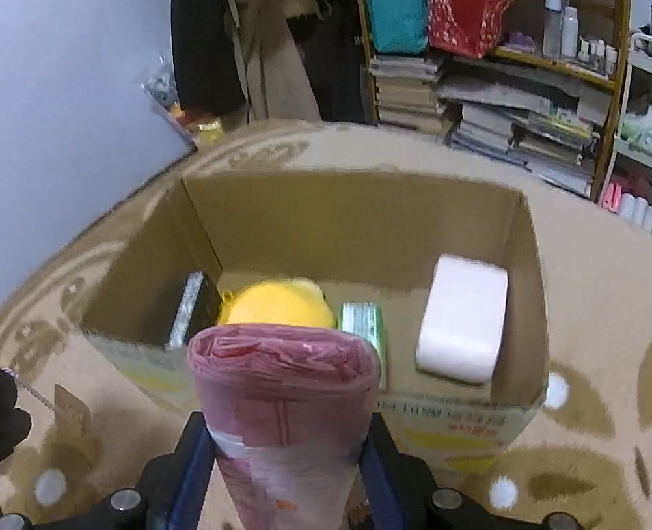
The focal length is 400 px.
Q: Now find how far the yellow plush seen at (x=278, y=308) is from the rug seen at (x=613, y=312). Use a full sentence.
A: The segment joining the rug seen at (x=613, y=312) and the yellow plush seen at (x=278, y=308) has a length of 0.290 m.
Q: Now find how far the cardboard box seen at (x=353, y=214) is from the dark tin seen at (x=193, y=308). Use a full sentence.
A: The segment joining the dark tin seen at (x=193, y=308) and the cardboard box seen at (x=353, y=214) has a length of 0.129 m.
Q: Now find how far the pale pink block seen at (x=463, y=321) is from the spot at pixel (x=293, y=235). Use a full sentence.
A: The segment joining the spot at pixel (x=293, y=235) and the pale pink block seen at (x=463, y=321) has a length of 0.142 m.
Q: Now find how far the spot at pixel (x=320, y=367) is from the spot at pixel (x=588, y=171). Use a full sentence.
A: The segment joining the spot at pixel (x=588, y=171) and the spot at pixel (x=320, y=367) has a length of 1.128 m.
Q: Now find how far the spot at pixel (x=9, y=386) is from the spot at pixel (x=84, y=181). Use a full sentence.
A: The segment joining the spot at pixel (x=84, y=181) and the spot at pixel (x=9, y=386) has a length of 1.143 m.
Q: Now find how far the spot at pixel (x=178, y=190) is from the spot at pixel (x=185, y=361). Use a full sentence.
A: The segment joining the spot at pixel (x=185, y=361) and the spot at pixel (x=178, y=190) has a length of 0.152 m.
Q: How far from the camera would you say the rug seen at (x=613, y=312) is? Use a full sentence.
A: Looking through the camera, the rug seen at (x=613, y=312) is about 0.289 m away.
